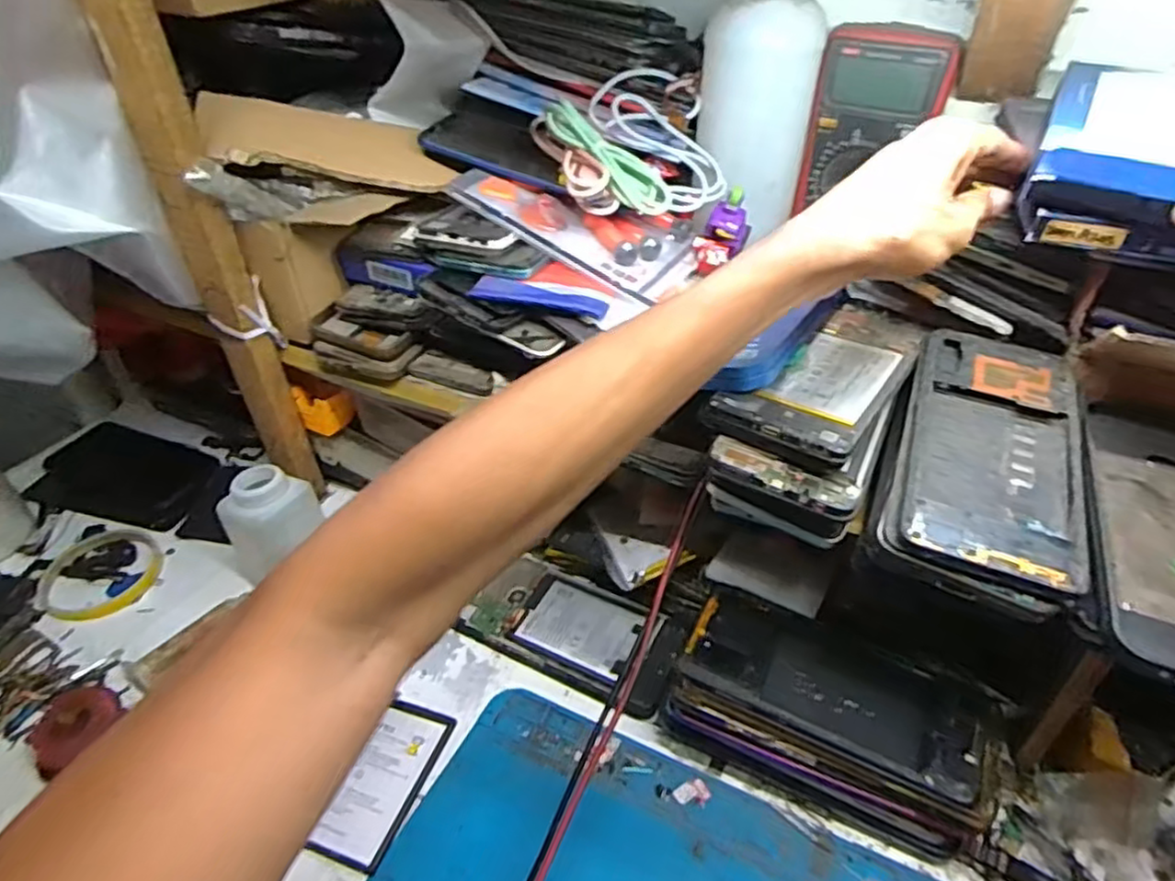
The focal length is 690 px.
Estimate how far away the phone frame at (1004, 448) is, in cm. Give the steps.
Edge pixels: (992, 340), (992, 574)
Real size ≈ 11.3 cm
Size in pixels = 574 - 340 = 234 px
Distance from the camera = focal length * real size / size in pixels = 690 * 11.3 / 234 = 33.3 cm
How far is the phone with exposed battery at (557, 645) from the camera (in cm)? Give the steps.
Edge pixels: (472, 600), (671, 674)
Real size ≈ 14.8 cm
Size in pixels = sqrt((671 - 472)^2 + (674 - 600)^2) = 212 px
Distance from the camera = focal length * real size / size in pixels = 690 * 14.8 / 212 = 48.2 cm
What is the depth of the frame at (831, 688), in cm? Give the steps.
Edge pixels: (704, 632), (983, 762)
Real size ≈ 16.8 cm
Size in pixels = sqrt((983 - 704)^2 + (762 - 632)^2) = 308 px
Distance from the camera = focal length * real size / size in pixels = 690 * 16.8 / 308 = 37.6 cm
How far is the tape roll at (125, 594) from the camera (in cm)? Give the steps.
Edge pixels: (37, 608), (160, 546)
Real size ≈ 10.9 cm
Size in pixels = sqrt((160 - 37)^2 + (608 - 546)^2) = 138 px
Distance from the camera = focal length * real size / size in pixels = 690 * 10.9 / 138 = 54.5 cm
